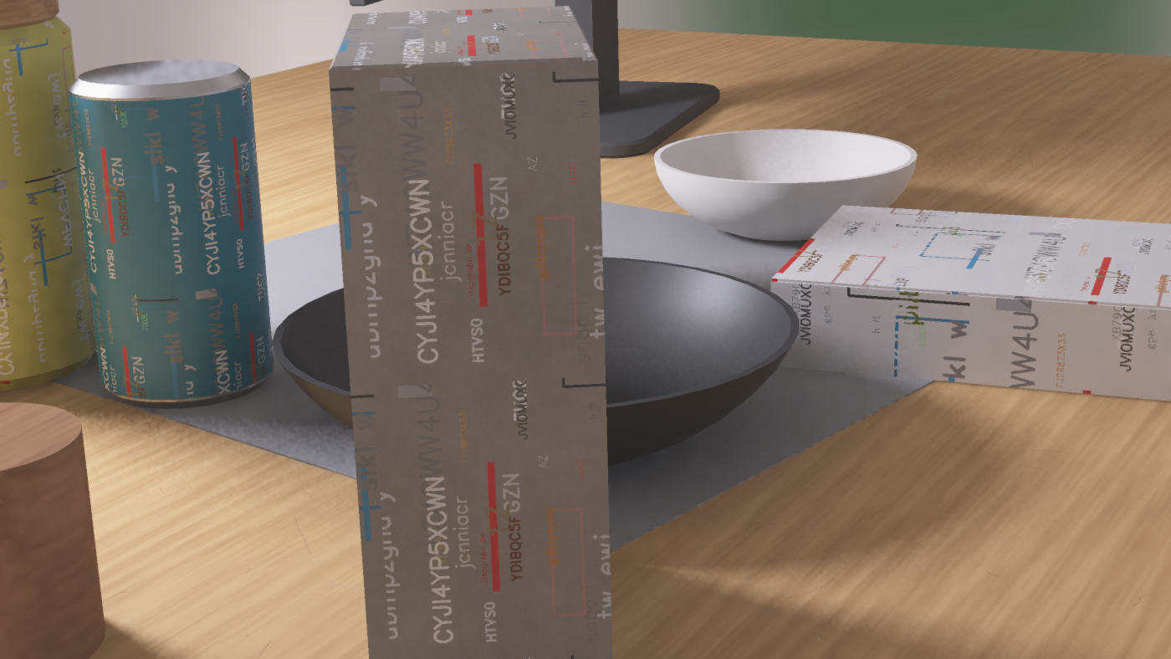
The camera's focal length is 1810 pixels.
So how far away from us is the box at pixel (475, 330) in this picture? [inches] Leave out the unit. 16.6
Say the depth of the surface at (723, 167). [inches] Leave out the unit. 37.8
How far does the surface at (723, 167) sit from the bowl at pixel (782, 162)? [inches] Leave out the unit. 1.3
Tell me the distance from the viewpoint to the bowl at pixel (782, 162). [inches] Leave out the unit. 38.0
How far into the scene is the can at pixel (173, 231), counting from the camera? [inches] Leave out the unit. 25.8
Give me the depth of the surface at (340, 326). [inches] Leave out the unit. 26.4
